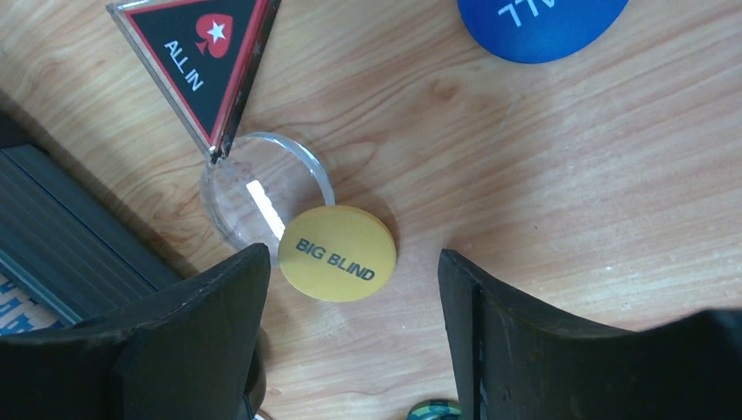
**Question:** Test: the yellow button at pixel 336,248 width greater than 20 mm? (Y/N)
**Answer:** Y

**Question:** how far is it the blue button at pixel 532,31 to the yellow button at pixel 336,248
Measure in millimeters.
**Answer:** 100 mm

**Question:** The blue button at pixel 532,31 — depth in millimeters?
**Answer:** 112 mm

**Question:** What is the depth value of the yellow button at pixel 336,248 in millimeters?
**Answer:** 149 mm

